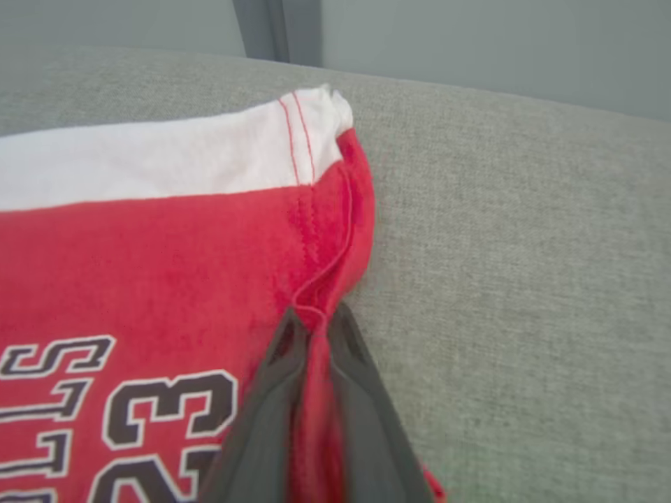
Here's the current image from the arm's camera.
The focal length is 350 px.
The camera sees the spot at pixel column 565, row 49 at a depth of 38.5 centimeters.
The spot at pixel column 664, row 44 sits 35.5 centimeters from the camera.
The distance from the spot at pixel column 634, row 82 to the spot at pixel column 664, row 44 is 4.7 centimeters.
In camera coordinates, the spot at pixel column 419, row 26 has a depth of 40.1 centimeters.
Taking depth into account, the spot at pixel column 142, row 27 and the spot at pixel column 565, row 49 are 52.9 centimeters apart.
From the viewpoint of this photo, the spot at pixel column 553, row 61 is 40.1 centimeters away.
